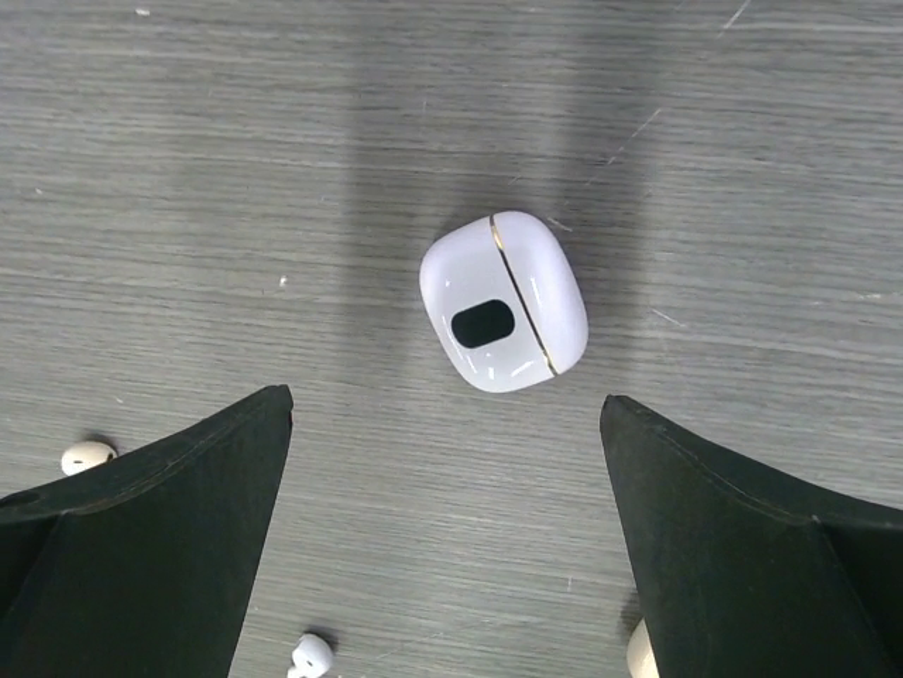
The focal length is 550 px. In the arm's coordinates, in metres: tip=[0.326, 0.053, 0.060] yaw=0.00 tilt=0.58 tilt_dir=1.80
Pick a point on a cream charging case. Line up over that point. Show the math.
Cream charging case: at (502, 302)
Going straight down, the gripper lands at: (455, 373)
Offset right in the picture ~ 0.014 m
Offset up in the picture ~ 0.024 m
Picture right, in the arm's axes = (cos(yaw), sin(yaw)) = (cos(0.00), sin(0.00)) = (1.000, 0.000)
Picture up, in the arm's axes = (-sin(yaw), cos(yaw)) = (0.000, 1.000)
Move = offset right * picture right + offset up * picture up = 0.014 * (1.000, 0.000) + 0.024 * (0.000, 1.000) = (0.014, 0.024) m
Target = tip + move = (0.326, 0.053) + (0.014, 0.024) = (0.340, 0.077) m
Distance to move = sqrt(0.014**2 + 0.024**2) = 0.028 m
Lined up before moving (within 0.02 m)? 0.028 >= 0.02, so no
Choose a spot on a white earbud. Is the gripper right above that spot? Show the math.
White earbud: at (86, 448)
Going straight down, the gripper lands at: (455, 373)
Offset right in the picture ~ -0.152 m
Offset up in the picture ~ -0.047 m
Picture right, in the arm's axes = (cos(yaw), sin(yaw)) = (cos(0.00), sin(0.00)) = (1.000, 0.000)
Picture up, in the arm's axes = (-sin(yaw), cos(yaw)) = (0.000, 1.000)
Move = offset right * picture right + offset up * picture up = -0.152 * (1.000, 0.000) + (-0.047) * (0.000, 1.000) = (-0.152, -0.047) m
Target = tip + move = (0.326, 0.053) + (-0.152, -0.047) = (0.174, 0.006) m
Distance to move = sqrt((-0.152)**2 + (-0.047)**2) = 0.159 m
Lined up (within 0.02 m)? 0.159 >= 0.02, so no
